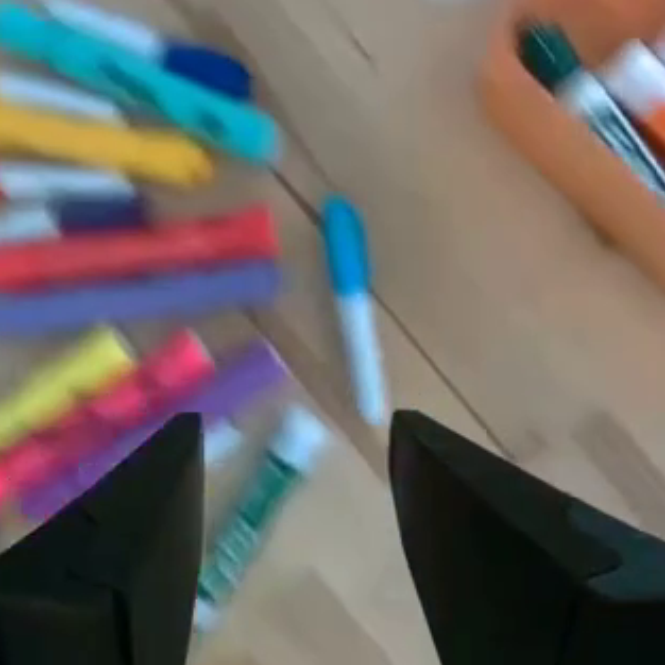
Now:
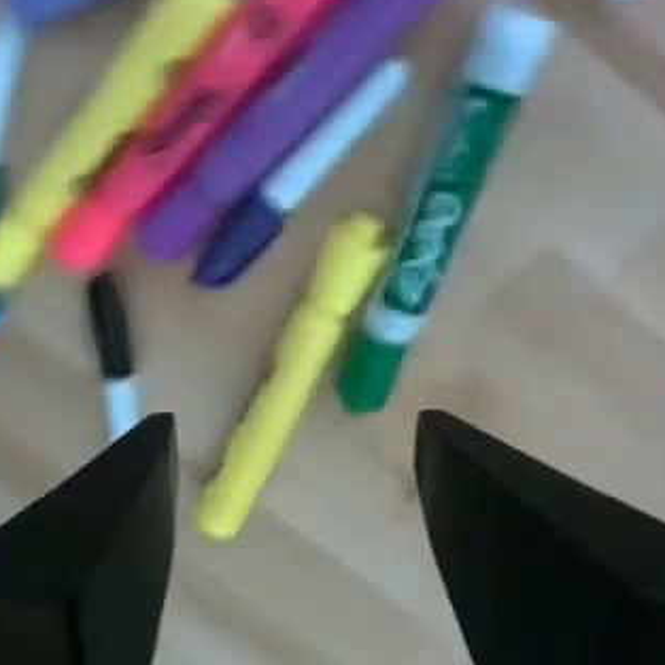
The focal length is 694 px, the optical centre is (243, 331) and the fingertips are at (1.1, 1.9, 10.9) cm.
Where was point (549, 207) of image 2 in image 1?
[315, 547]
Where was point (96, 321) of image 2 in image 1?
out of view
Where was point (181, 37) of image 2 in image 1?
[89, 374]
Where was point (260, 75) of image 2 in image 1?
[138, 417]
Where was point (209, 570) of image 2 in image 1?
out of view
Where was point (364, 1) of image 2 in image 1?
[220, 388]
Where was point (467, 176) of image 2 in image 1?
[261, 516]
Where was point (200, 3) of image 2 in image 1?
[108, 356]
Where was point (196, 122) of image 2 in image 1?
[86, 434]
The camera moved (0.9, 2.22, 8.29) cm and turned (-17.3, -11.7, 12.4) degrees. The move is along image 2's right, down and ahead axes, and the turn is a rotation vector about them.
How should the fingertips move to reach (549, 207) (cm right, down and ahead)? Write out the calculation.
Same point in image 1: (315, 547)
Lens distortion: small
Corrected for the turn = (315, 547) rotated by (17.3, 11.7, -12.4) degrees = (480, 301)
Disparity in y = 301 − 207 = 94 px
Pixels from centre = 301 − 331 = -30 px
Depth = (focal length × move down − pixels from centre × move ahead) ÷ disparity = (694 × 2.22 − (-30) × 8.29) ÷ 94 = (1540.68 − (-248.7)) ÷ 94 = 1789.38 ÷ 94 = 19.0 cm
Right of the camera = (x − centre x) × depth ÷ focal length = (549 − 243) × 19.0 ÷ 694 = 8.4 cm
Down from the camera = (y − centre y) × depth ÷ focal length = (207 − 331) × 19.0 ÷ 694 = -3.4 cm
Offset = (right, down, depth) − fingertips = (8.4, -3.4, 19.0) − (1.1, 1.9, 10.9) = (7.3, -5.3, 8.1) cm
Between the fingers? no
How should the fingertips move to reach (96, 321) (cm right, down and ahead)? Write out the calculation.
Same point in image 1: out of view, so can't triangulate
Depth ≈ 23.4 cm
Right of the camera = (x − centre x) × depth ÷ focal length = (96 − 243) × 23.4 ÷ 694 = -5.0 cm
Down from the camera = (y − centre y) × depth ÷ focal length = (321 − 331) × 23.4 ÷ 694 = -0.3 cm
Offset = (right, down, depth) − fingertips = (-5.0, -0.3, 23.4) − (1.1, 1.9, 10.9) = (-6.1, -2.2, 12.5) cm
Between the fingers? no
